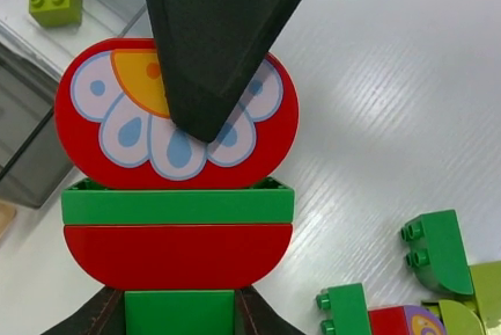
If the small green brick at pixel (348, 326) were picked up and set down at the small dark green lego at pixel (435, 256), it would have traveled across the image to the right.
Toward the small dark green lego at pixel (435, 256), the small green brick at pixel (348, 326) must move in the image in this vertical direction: up.
